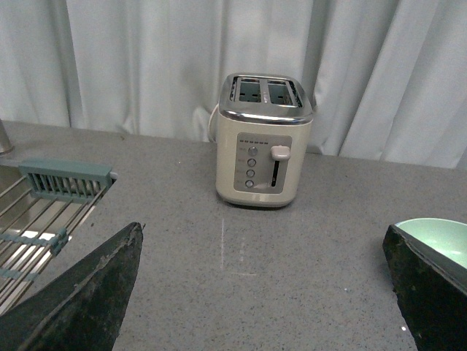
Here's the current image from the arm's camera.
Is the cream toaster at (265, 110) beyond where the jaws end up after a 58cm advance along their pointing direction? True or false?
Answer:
False.
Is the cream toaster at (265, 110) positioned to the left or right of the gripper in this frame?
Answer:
Right.
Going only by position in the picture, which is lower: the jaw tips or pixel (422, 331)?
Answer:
Pixel (422, 331).
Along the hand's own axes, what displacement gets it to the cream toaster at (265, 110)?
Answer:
Right by 3.9cm, then down by 6.3cm, then forward by 35.9cm.
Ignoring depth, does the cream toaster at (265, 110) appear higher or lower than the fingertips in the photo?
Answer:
Higher.
